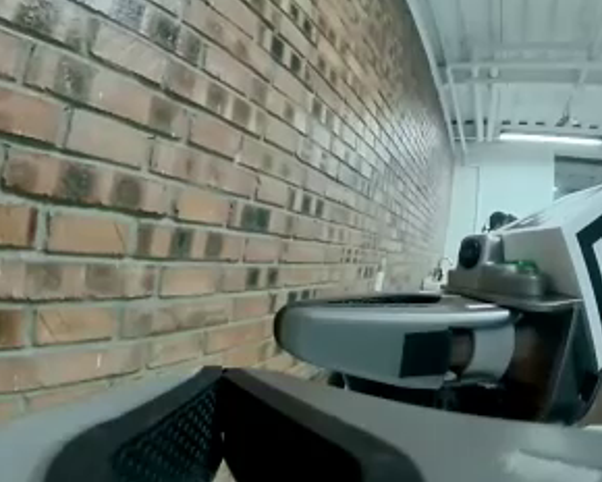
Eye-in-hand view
The z-distance from the camera to the point at (380, 179) is fifty-one inches.
The range from the camera to the point at (90, 208) is thirteen inches.
The depth of the point at (324, 316) is five inches.
The picture puts the point at (69, 391) at a depth of thirteen inches.
By my estimate, the point at (281, 175) is twenty-six inches from the camera.
